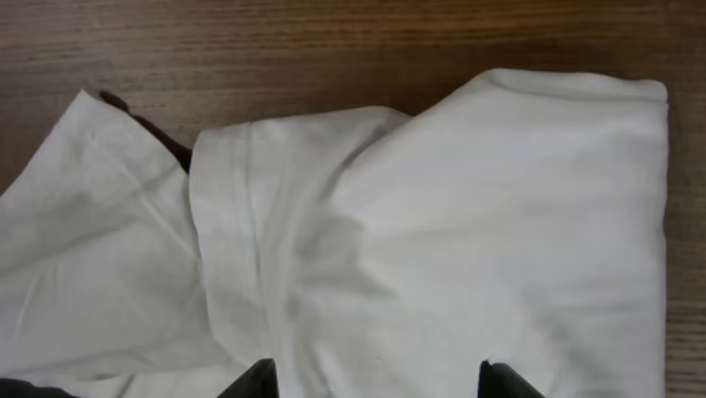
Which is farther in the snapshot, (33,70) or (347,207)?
(33,70)

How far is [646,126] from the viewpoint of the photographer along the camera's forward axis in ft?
0.540

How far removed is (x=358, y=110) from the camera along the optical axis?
0.673ft

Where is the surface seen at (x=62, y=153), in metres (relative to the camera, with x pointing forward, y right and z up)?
(0.244, -0.146, 0.023)

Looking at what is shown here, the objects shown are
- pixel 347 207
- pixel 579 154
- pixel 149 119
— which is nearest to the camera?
pixel 579 154

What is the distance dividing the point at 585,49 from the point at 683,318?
135mm

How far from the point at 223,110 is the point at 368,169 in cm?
8.7

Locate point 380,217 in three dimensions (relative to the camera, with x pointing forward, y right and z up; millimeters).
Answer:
(190, 11, -8)

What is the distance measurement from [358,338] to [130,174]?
5.47 inches

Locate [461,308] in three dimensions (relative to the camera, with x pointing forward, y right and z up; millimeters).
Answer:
(192, 46, -47)

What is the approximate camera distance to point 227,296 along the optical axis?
198 millimetres

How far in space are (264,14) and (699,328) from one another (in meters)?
0.252

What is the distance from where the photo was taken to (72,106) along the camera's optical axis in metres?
0.240

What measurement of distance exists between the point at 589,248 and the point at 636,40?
9.7cm

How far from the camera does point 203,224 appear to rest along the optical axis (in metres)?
0.198

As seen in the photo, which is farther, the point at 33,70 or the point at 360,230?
the point at 33,70

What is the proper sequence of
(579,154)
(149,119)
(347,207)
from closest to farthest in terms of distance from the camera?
(579,154) → (347,207) → (149,119)

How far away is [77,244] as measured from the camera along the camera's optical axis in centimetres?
21.8

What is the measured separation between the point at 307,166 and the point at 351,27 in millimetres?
70

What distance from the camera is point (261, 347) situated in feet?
0.643

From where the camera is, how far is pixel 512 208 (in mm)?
176

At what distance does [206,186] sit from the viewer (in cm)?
19.8

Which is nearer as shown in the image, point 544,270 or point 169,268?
point 544,270
